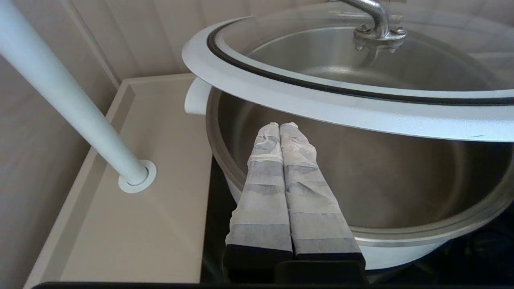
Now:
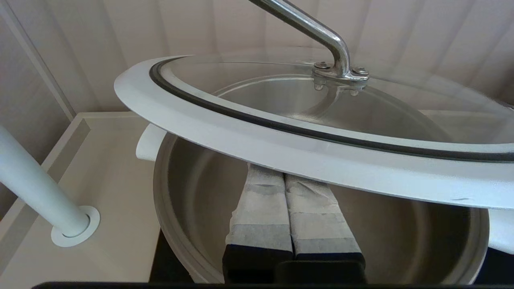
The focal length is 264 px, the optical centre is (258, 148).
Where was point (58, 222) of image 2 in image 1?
[123, 172]
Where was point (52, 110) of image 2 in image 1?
[101, 78]
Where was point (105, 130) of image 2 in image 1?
[148, 94]
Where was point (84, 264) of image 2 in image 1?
[148, 207]
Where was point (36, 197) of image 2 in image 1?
[107, 149]
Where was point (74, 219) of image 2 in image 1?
[136, 170]
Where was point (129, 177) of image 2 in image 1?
[176, 135]
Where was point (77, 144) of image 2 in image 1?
[126, 107]
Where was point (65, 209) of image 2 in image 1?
[128, 161]
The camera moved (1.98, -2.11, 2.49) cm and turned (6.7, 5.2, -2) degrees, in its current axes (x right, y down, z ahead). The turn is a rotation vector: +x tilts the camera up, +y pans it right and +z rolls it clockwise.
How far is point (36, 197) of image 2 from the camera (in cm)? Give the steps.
In image 1: (107, 149)
Lens distortion: small
With the camera's turn undone = (107, 149) rotated by (-6.7, -5.2, 2) degrees = (72, 175)
Disparity in x = 72 − 36 = 36 px
Pixels from centre = 72 − 258 = -186 px
Depth = (focal length × move right − pixels from centre × move ahead) / disparity = (264 × 1.98 − (-186) × 2.49) / 36 = (522.72 − (-463.14)) / 36 = 985.86 / 36 = 27.4 cm
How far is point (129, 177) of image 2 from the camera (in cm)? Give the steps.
In image 1: (176, 135)
Lens distortion: small
With the camera's turn undone = (176, 135) rotated by (-6.7, -5.2, 2) degrees = (149, 163)
Disparity in x = 149 − 129 = 20 px
Pixels from centre = 149 − 258 = -109 px
Depth = (focal length × move right − pixels from centre × move ahead) / disparity = (264 × 1.98 − (-109) × 2.49) / 20 = (522.72 − (-271.41)) / 20 = 794.13 / 20 = 39.7 cm
